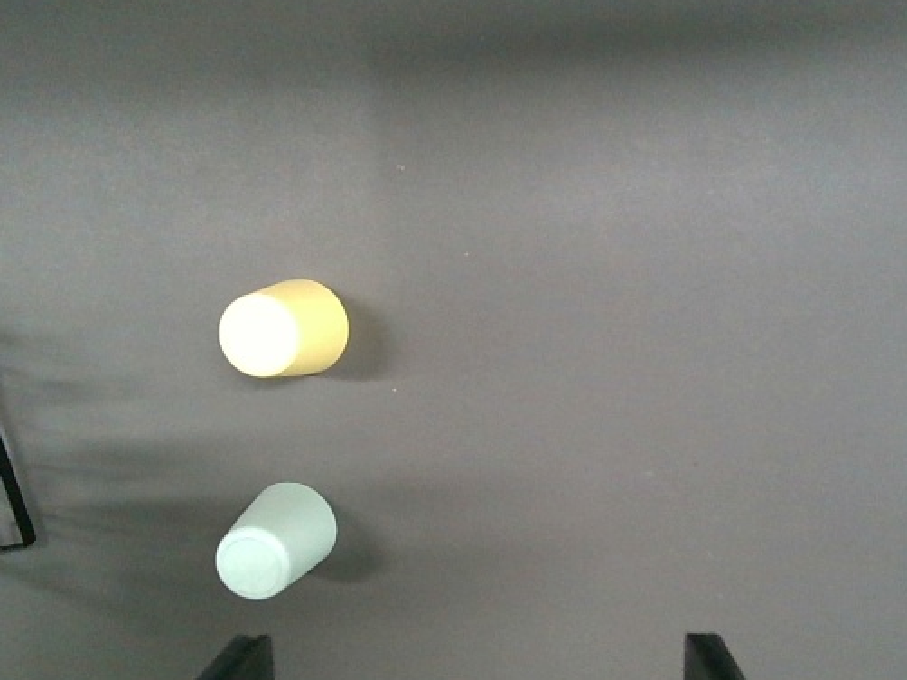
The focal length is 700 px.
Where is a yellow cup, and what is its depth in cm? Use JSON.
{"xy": [286, 330], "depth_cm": 47.3}
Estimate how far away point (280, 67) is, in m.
0.52
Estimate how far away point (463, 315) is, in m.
0.55
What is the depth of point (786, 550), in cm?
57.8
